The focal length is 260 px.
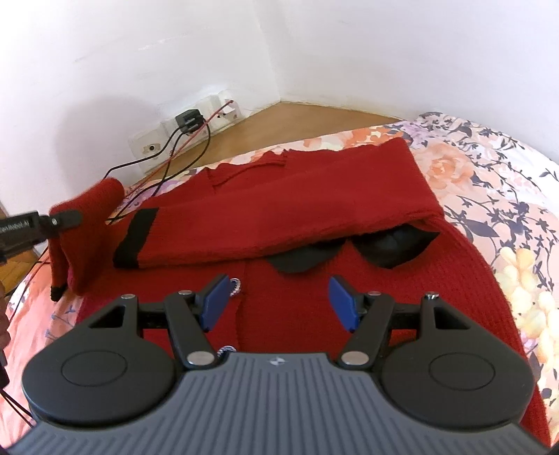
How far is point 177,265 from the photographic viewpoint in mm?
282

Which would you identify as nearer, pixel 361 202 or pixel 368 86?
pixel 361 202

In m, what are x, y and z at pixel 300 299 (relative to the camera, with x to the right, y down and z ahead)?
(0.019, 0.067, 0.217)

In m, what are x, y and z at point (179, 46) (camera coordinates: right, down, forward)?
(-0.225, -0.393, 0.469)

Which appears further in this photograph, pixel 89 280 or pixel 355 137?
pixel 355 137

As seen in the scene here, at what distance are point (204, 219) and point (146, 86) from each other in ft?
1.230

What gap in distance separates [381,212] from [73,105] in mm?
582

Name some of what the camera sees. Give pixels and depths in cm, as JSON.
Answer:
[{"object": "small red knit cardigan", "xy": [291, 315], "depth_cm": 20.8}, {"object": "flowered bedsheet", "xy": [489, 168], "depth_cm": 27.3}, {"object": "wall socket strip", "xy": [167, 126], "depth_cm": 53.4}]

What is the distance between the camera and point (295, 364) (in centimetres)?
5.5

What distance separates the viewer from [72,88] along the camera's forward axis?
0.356 m

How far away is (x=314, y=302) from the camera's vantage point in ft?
0.693

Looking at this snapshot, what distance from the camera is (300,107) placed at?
2.072 feet

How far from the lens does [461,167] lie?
286mm

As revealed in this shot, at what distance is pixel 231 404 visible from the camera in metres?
0.042

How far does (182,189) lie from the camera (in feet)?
1.328

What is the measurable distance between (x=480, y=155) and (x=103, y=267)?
0.562m

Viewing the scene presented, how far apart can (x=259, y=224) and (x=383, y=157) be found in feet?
0.581

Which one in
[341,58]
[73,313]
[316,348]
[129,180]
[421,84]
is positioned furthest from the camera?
[129,180]
